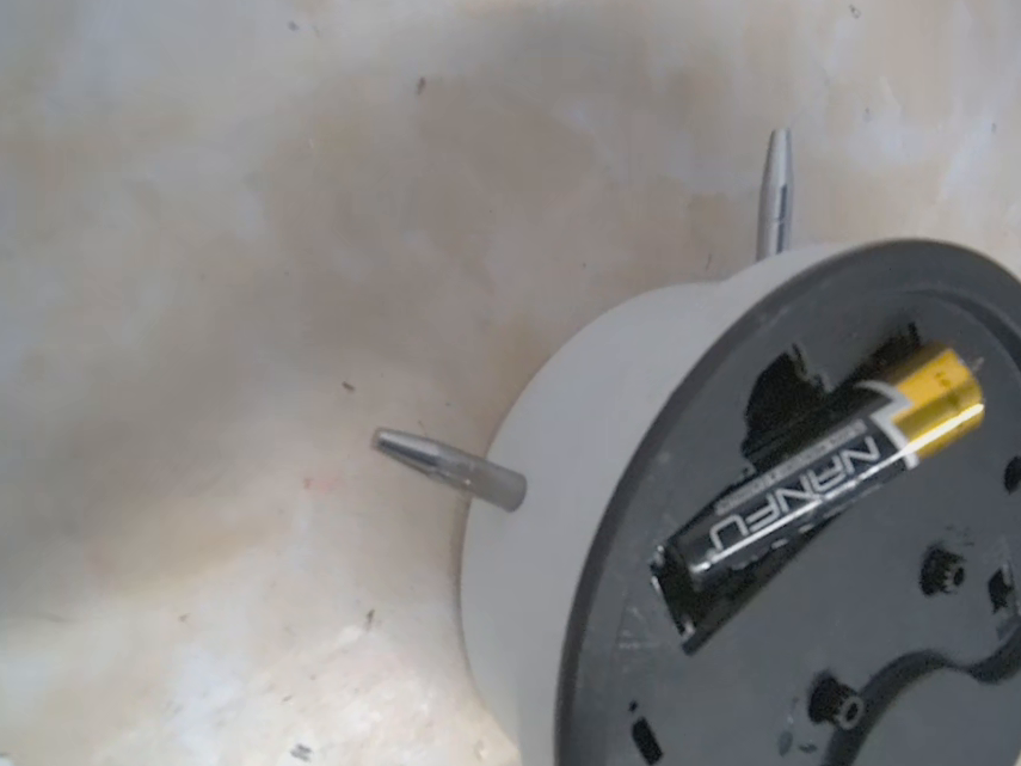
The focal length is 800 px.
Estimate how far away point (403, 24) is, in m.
0.119
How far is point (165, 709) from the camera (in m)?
0.127
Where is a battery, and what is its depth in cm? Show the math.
Pixel: (905, 406)
Edges: (658, 577), (965, 365)
Size in the image = √((965 - 658)² + (577 - 365)²) = 373 px
Actual size ≈ 5.5 cm
Depth = focal length × actual size / size in the image = 800 × 5.5 / 373 = 11.8 cm
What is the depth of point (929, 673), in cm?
13.4
